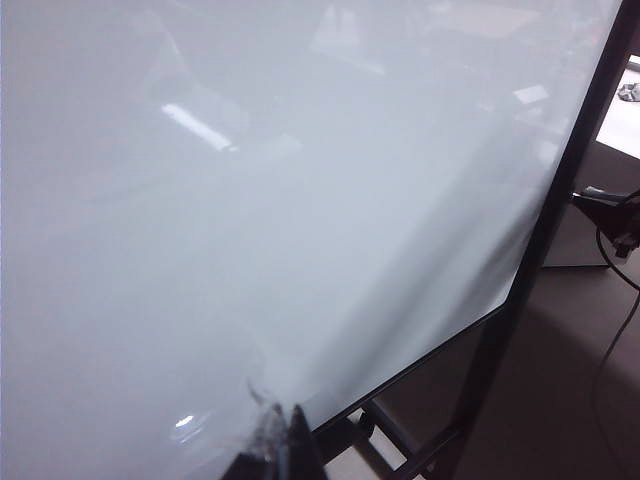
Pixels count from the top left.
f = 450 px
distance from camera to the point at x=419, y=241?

about 18.0in

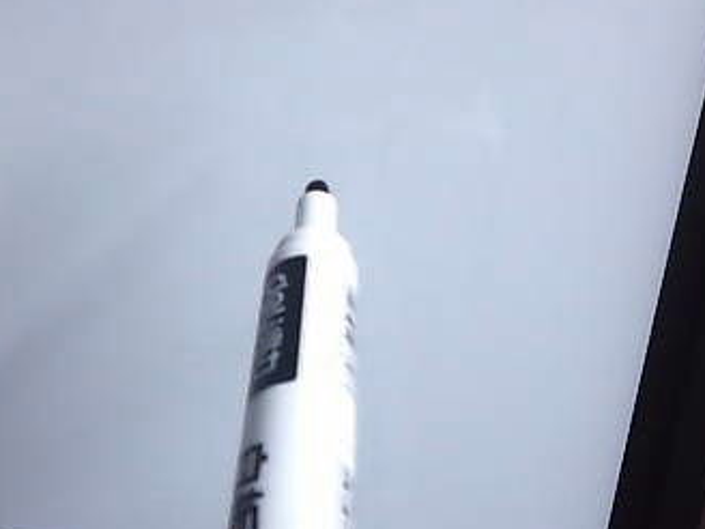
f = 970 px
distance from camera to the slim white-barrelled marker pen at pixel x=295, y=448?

about 4.5in

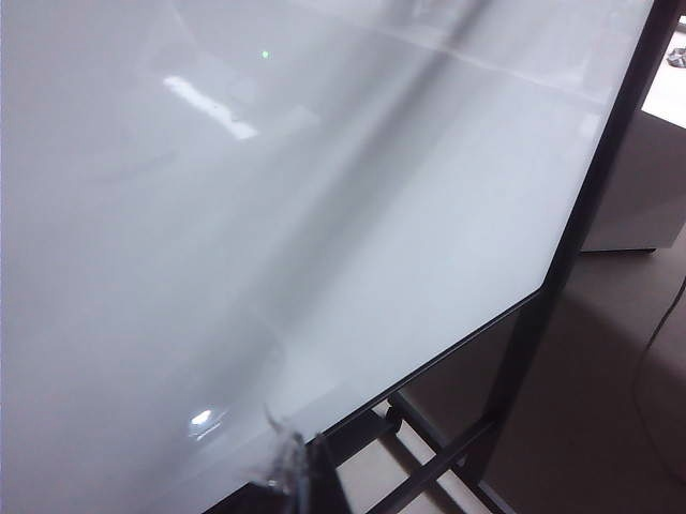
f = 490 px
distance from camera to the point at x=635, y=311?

about 61.9in

